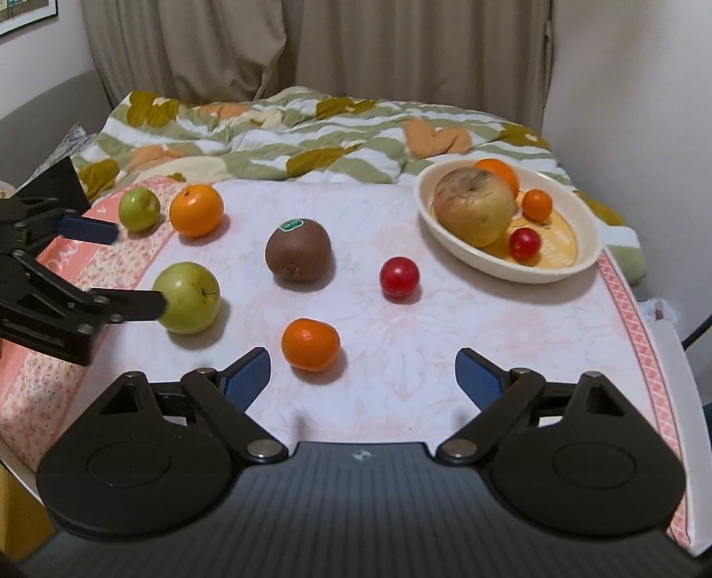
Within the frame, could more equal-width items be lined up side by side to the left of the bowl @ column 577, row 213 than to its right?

yes

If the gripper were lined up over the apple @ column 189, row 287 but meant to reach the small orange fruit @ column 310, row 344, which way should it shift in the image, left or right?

right

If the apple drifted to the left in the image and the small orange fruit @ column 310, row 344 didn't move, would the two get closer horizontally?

no

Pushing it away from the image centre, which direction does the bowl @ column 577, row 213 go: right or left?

right

